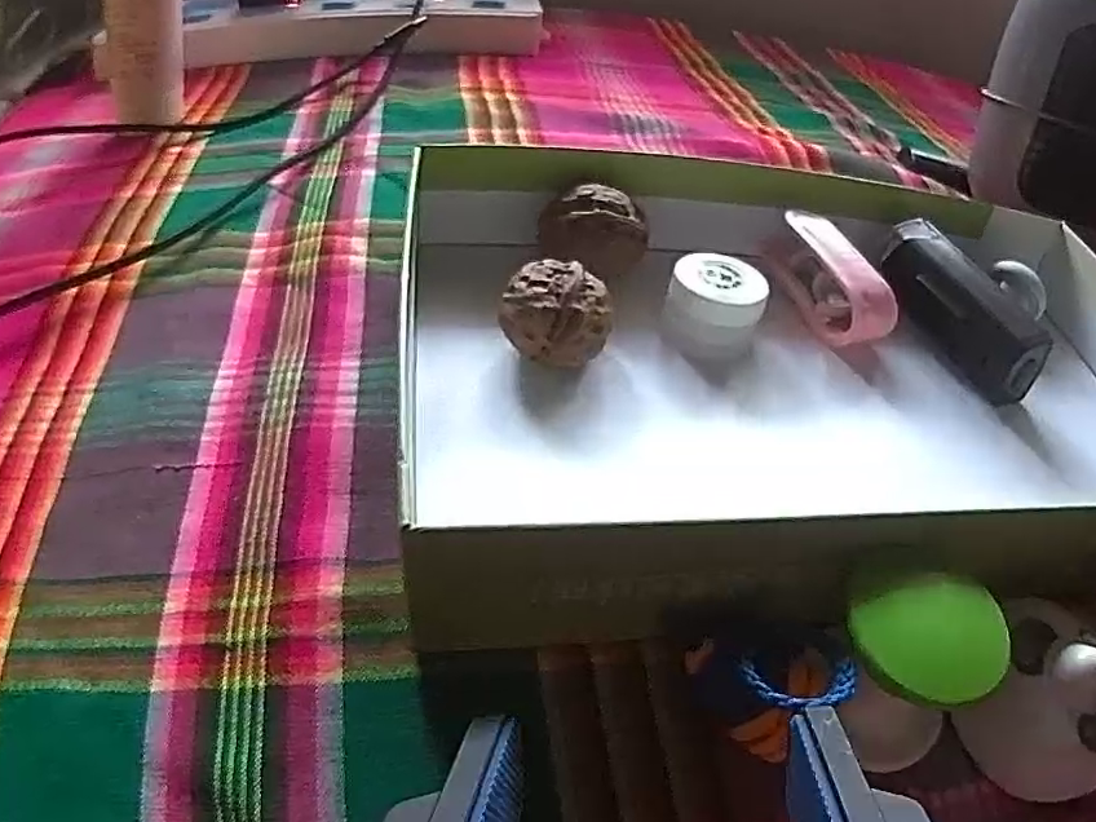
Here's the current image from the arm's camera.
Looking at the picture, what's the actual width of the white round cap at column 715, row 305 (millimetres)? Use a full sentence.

The real width of the white round cap at column 715, row 305 is roughly 27 mm.

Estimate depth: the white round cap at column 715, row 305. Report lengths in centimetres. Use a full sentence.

From where the picture was taken, the white round cap at column 715, row 305 is about 20.5 cm away.

